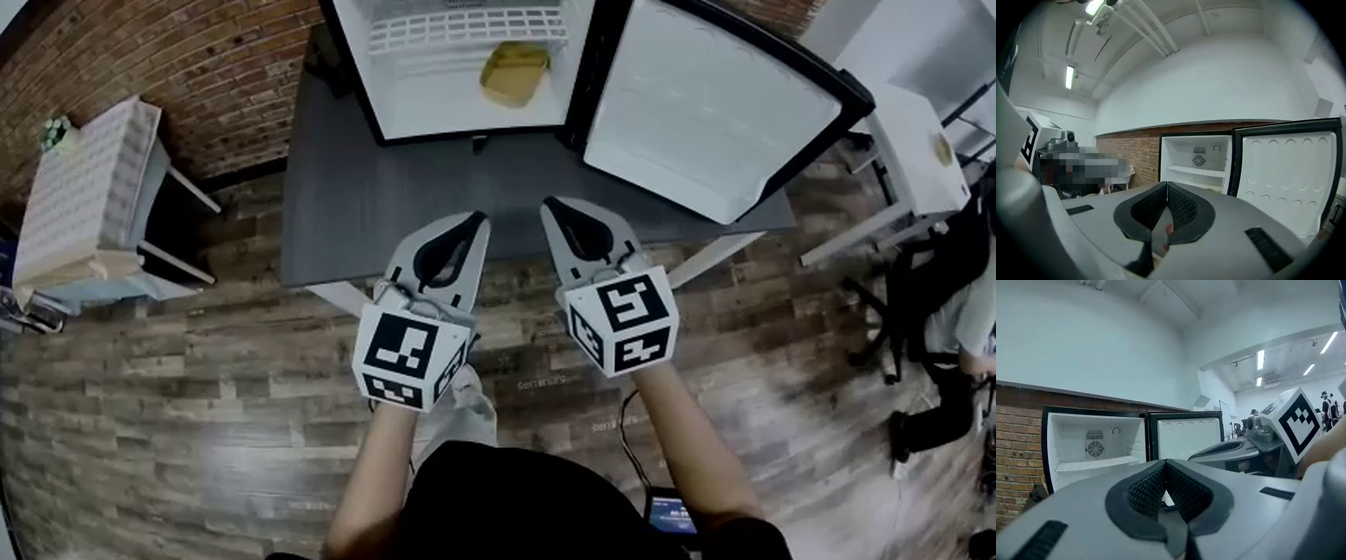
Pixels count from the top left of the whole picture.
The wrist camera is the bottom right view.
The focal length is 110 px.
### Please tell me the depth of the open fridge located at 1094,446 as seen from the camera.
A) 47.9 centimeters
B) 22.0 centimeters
A

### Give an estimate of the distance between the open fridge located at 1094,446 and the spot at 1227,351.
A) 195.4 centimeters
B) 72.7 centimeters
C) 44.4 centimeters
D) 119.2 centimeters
A

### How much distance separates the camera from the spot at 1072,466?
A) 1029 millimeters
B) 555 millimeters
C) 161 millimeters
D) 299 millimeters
D

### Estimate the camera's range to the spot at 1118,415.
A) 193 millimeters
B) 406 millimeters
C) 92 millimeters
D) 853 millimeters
B

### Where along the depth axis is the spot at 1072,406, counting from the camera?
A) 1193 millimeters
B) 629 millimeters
B

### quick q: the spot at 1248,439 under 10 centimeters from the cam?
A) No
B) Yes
A

